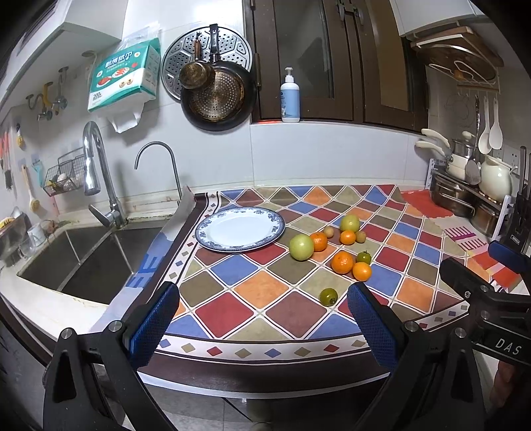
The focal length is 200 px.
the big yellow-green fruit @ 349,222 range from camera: 0.43 metres.
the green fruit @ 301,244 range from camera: 0.37 metres.
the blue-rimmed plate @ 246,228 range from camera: 0.51 metres.
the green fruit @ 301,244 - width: 0.05 metres.
